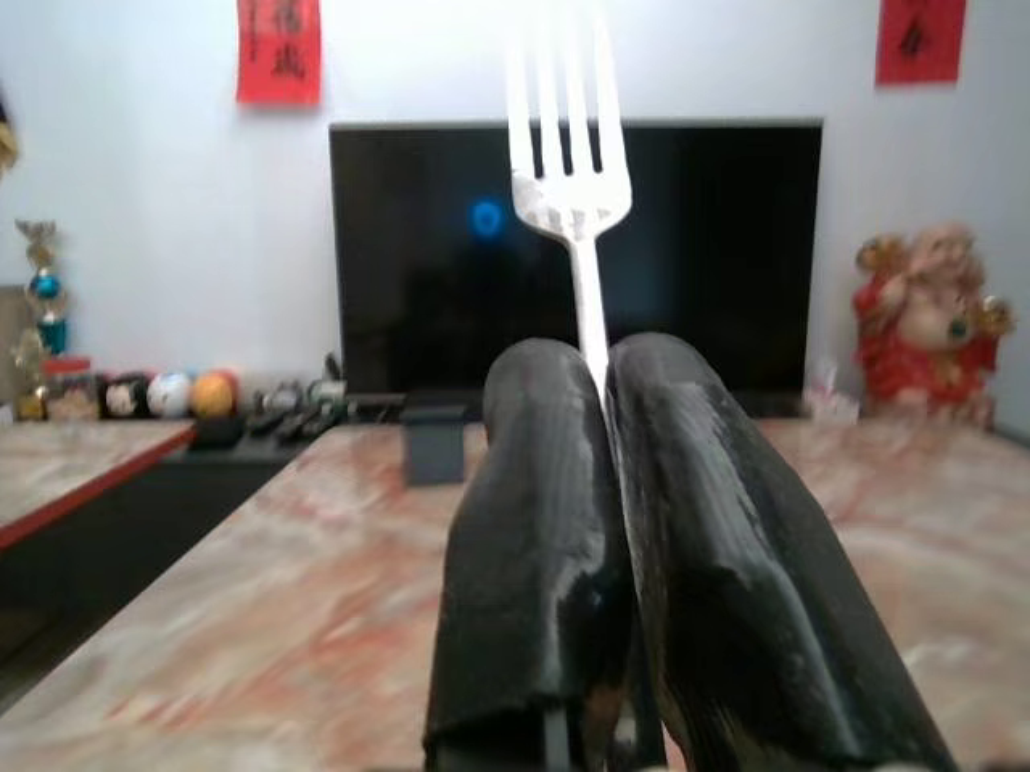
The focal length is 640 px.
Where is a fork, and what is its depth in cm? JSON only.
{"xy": [570, 208], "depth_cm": 12.6}
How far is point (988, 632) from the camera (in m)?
0.402
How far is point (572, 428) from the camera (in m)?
0.072
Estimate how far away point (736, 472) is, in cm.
6.3
